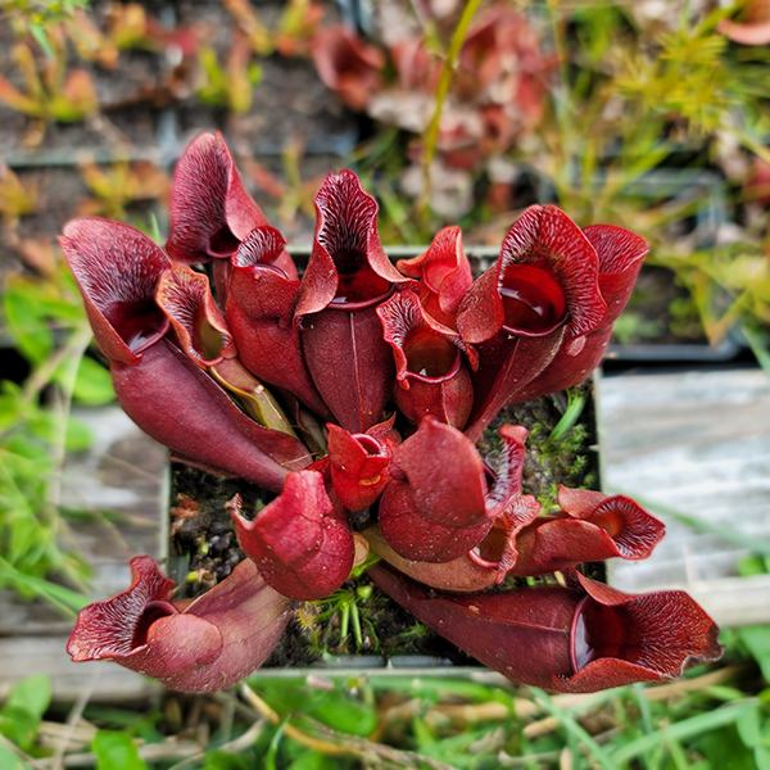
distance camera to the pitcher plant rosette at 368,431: 0.173 metres.
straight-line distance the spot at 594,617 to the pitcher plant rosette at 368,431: 0.064 metres.
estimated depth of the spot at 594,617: 0.181 metres.
